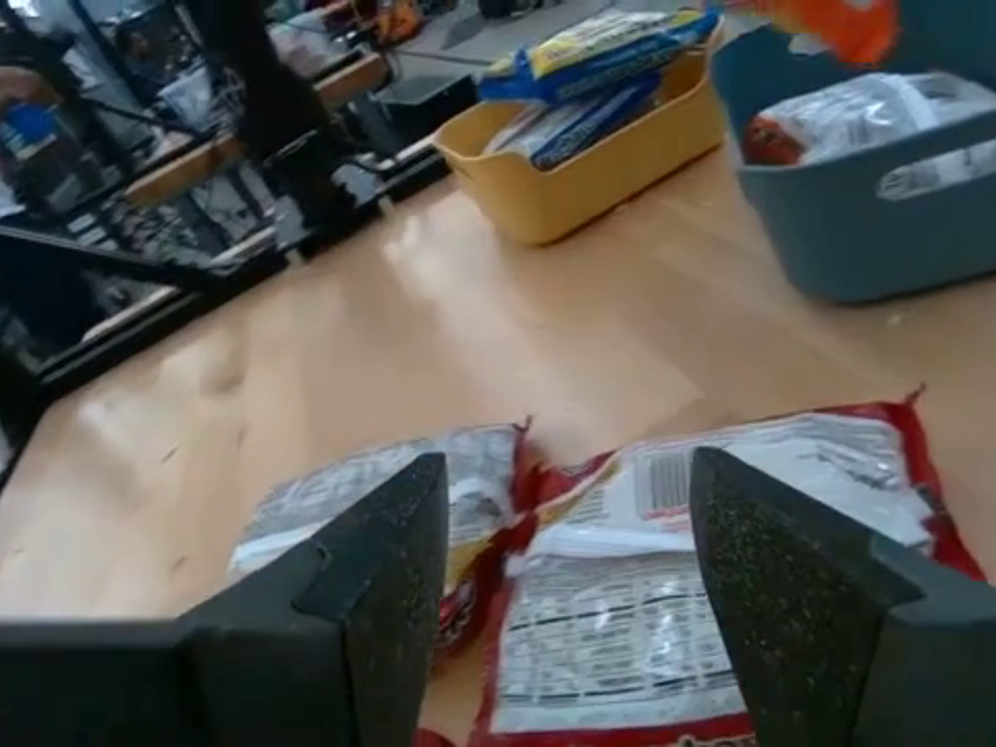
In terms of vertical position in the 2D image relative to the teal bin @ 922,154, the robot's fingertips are further down.
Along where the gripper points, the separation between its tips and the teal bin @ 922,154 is 158 mm.
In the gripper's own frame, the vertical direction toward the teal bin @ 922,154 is up.
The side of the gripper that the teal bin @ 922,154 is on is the right.
